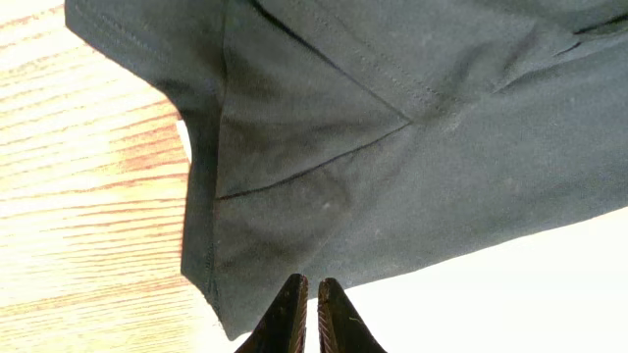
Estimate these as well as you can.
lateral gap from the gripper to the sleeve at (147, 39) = 0.08 m left
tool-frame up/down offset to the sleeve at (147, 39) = 0.06 m up
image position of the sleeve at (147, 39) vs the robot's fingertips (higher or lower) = higher
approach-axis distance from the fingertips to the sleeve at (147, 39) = 0.10 m
